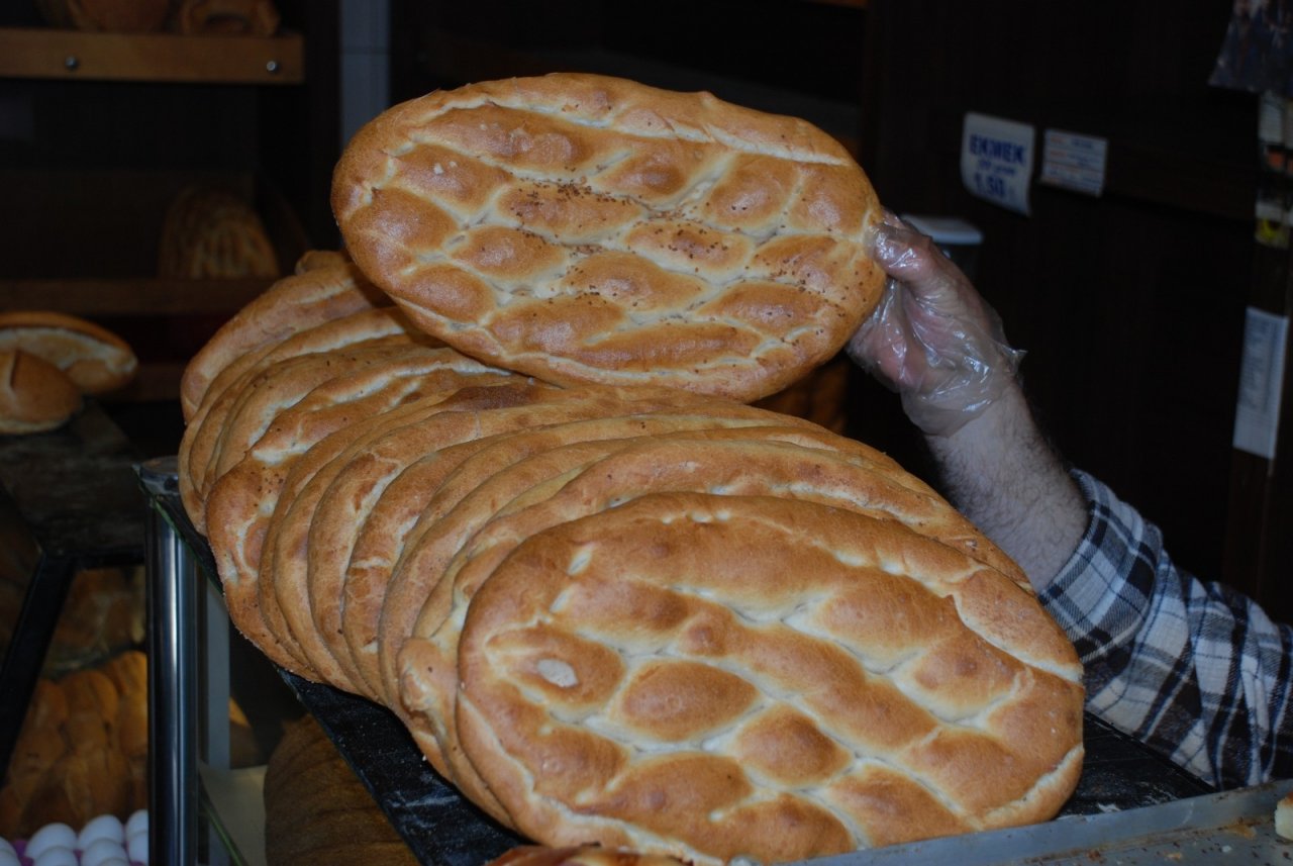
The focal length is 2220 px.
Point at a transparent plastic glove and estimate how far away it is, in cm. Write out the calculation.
Pixel: (931, 334)
Endpoints: (885, 216), (968, 420)
Size in pixels = √((968 − 885)² + (420 − 216)²) = 220 px
True size ≈ 13.0 cm
Distance from the camera = focal length × true size / size in pixels = 2220 × 13.0 / 220 = 131.2 cm
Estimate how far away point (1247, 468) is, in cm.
176.6
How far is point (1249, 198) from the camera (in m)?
1.641
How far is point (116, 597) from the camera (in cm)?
153.5
